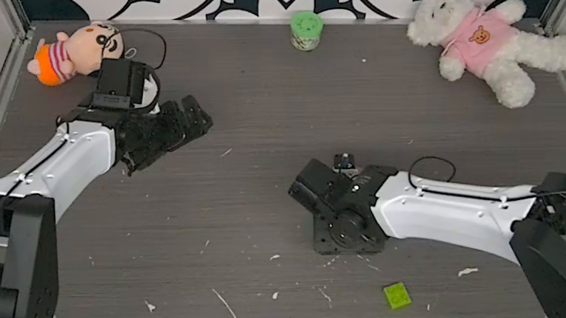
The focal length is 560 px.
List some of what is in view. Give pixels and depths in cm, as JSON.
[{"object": "white teddy bear pink shirt", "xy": [483, 43], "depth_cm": 108.9}, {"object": "green lidded plastic jar", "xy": [306, 26], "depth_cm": 115.5}]
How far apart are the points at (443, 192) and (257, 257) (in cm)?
41.3
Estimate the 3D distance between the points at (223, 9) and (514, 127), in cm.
64.0
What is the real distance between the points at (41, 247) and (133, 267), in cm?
45.4
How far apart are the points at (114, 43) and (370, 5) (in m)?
0.555
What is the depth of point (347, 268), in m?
0.890
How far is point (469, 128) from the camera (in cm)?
105.7
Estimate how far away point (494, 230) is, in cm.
51.3
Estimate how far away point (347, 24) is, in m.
1.238
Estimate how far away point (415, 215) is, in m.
0.593
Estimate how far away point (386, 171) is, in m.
0.670
